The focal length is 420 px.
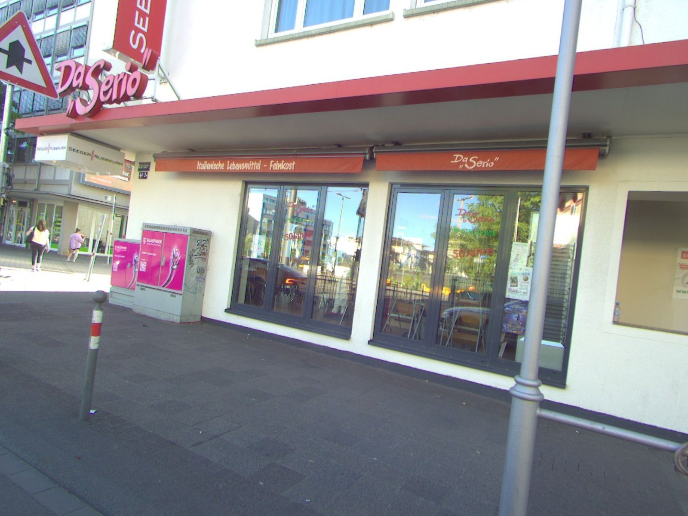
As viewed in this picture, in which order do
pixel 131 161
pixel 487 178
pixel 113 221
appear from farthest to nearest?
pixel 113 221
pixel 131 161
pixel 487 178

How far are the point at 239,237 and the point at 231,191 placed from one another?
34.2 inches

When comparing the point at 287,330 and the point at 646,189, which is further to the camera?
the point at 287,330

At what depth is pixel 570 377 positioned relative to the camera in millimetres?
5015

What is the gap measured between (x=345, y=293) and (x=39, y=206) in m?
26.3

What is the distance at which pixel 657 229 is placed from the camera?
641 centimetres

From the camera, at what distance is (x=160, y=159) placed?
856 centimetres

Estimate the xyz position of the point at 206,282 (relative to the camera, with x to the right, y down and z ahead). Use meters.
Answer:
(-2.66, 0.46, 8.23)

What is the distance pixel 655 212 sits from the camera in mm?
6433

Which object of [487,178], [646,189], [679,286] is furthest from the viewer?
[679,286]

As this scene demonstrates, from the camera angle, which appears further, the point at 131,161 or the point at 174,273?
the point at 131,161

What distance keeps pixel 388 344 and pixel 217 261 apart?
3788mm

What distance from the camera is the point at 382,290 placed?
6431mm

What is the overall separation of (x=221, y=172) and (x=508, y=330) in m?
5.44

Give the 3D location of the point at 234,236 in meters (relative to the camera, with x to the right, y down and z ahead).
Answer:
(-2.06, -0.38, 7.97)

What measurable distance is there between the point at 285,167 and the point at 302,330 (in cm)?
260

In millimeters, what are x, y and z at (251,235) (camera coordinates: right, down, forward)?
(-1789, -416, 8224)

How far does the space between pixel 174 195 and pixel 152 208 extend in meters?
0.76

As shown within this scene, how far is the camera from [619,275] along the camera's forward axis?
193 inches

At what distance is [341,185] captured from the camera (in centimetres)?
691

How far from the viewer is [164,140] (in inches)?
321

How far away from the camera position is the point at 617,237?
16.2 ft

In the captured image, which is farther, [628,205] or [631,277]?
[631,277]
